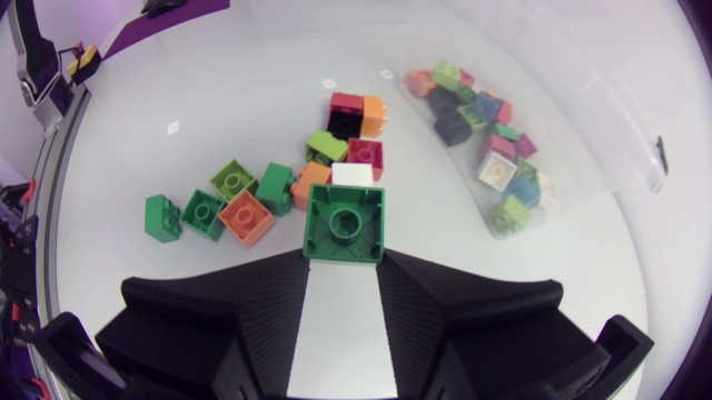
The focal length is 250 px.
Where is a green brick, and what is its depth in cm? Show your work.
Location: (345, 209)
Edge pixels: (342, 260), (347, 187)
Size in pixels = √((347 − 342)² + (260 − 187)²) = 73 px
Actual size ≈ 3.0 cm
Depth = focal length × actual size ÷ size in pixels = 250 × 3.0 ÷ 73 = 10.3 cm
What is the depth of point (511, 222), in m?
0.189
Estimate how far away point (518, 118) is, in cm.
14.9
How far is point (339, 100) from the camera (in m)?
0.238
